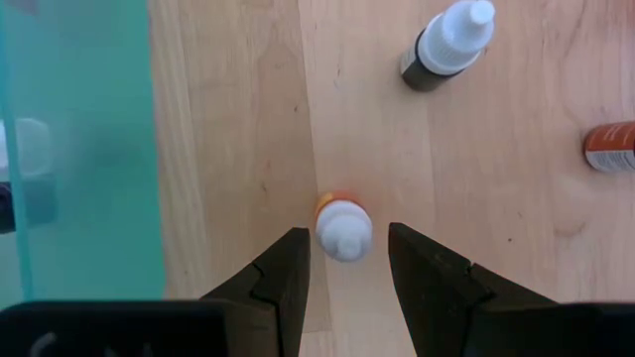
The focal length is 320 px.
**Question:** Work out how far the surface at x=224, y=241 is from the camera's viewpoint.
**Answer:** roughly 0.130 m

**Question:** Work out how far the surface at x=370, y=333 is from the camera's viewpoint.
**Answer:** roughly 0.131 m

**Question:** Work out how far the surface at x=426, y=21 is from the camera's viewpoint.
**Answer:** roughly 0.125 m

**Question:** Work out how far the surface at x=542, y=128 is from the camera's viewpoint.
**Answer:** roughly 0.126 m

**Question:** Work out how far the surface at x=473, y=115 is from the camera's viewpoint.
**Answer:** roughly 0.127 m

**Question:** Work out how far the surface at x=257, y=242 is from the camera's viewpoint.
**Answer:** roughly 0.130 m

